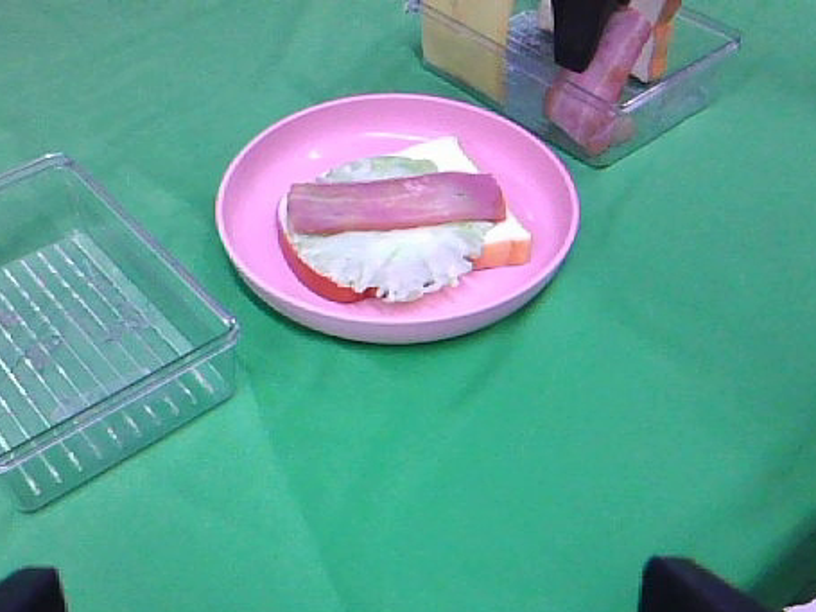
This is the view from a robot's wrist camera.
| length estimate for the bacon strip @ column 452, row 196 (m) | 0.126 |
